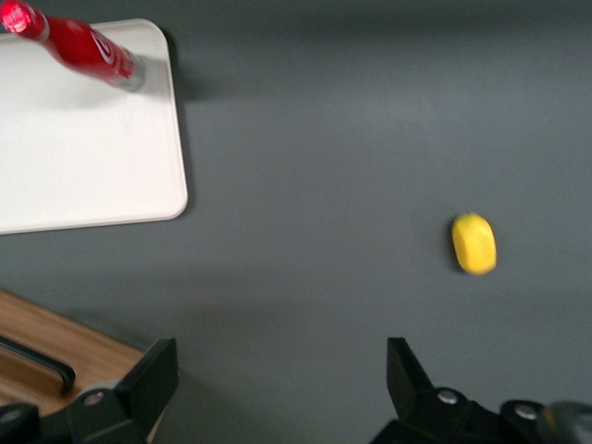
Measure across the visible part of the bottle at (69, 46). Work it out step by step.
Real size ~ 4.8 cm
Endpoints: (60, 62), (84, 23)
Size in pixels = sqrt((84 - 60)**2 + (62 - 23)**2) = 46 px
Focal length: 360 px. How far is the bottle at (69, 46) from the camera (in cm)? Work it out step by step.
Distance from the camera = focal length * real size / size in pixels = 360 * 4.8 / 46 = 37.6 cm
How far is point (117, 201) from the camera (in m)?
0.516
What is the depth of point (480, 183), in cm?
49.9
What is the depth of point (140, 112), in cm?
49.7
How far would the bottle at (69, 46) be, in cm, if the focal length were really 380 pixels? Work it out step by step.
Distance from the camera = focal length * real size / size in pixels = 380 * 4.8 / 46 = 39.7 cm
